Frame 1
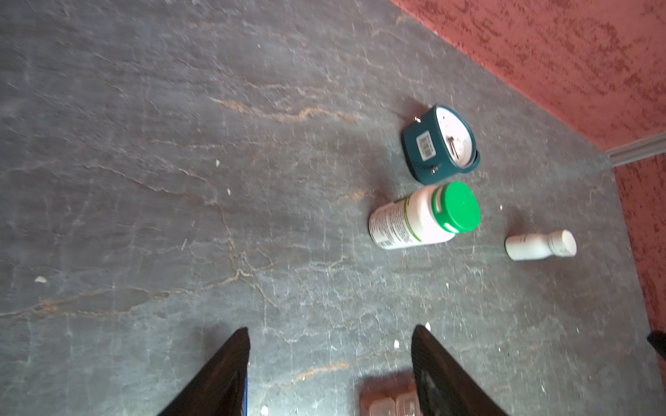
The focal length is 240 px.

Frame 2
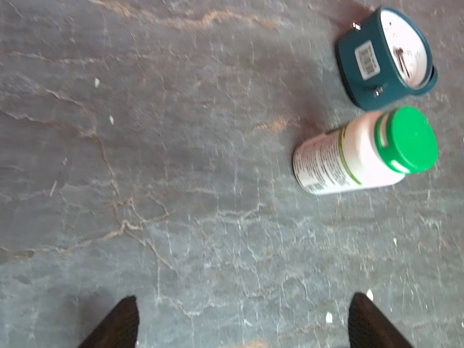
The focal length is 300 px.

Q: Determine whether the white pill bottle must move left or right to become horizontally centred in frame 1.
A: left
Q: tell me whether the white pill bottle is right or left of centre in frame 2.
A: right
